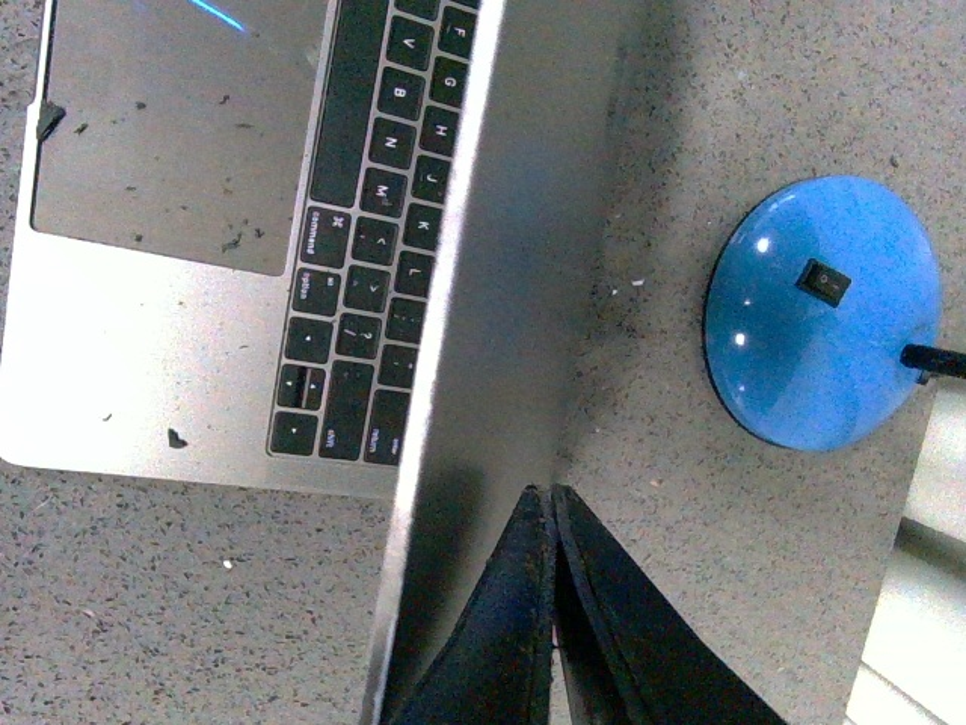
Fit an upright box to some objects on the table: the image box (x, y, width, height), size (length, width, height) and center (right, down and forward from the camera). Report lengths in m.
blue round disc: [705, 177, 237, 275]; [0.133, 0.121, 0.035]; [0.169, -0.024, 0.293] m

